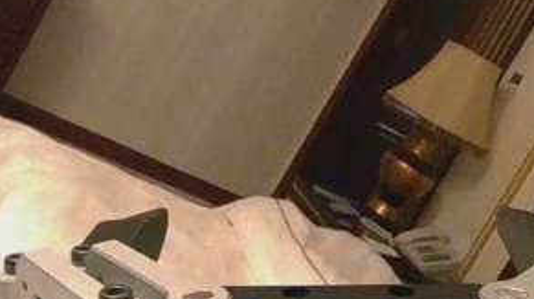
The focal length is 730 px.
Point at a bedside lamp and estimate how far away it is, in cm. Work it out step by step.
Pixel: (448, 94)
Edges: (378, 179), (495, 62)
Apparent span = √((495 − 378)² + (179 − 62)²) = 165 px
Physical span ≈ 59.5 cm
Distance from the camera = focal length × physical span ÷ apparent span = 730 × 59.5 ÷ 165 = 263.2 cm
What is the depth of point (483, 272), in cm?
243.0
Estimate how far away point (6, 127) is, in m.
1.461
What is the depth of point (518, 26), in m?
2.814
